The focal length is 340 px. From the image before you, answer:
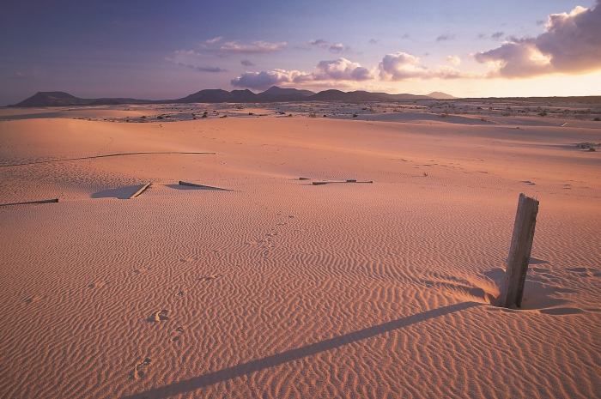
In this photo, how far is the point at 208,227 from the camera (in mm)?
7273

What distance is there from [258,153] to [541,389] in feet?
57.6

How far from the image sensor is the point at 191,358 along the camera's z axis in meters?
3.52

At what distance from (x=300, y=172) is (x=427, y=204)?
6750 mm

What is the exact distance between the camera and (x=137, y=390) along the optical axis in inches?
123

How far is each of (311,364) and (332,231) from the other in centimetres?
394

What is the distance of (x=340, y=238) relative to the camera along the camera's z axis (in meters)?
6.80

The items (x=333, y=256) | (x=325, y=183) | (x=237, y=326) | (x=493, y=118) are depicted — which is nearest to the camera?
(x=237, y=326)

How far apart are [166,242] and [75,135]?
53.5ft

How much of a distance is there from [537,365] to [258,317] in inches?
117

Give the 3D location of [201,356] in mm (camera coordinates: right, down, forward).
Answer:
(-1025, 1624, 3543)

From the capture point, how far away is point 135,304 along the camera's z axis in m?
4.44

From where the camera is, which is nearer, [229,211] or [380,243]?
[380,243]

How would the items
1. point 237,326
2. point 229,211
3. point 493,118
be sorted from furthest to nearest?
point 493,118 → point 229,211 → point 237,326

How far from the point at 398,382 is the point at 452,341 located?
905 mm

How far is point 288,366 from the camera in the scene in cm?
340

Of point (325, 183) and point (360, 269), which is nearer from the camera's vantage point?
point (360, 269)

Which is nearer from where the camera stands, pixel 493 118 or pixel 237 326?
pixel 237 326

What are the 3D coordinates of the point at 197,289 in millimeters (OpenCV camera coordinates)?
(-1456, 1269, 4824)

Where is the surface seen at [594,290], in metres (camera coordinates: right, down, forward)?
(4.04, 1.25, 4.71)

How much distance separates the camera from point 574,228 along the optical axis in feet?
23.9

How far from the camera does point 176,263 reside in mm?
5605

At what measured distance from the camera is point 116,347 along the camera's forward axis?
144 inches
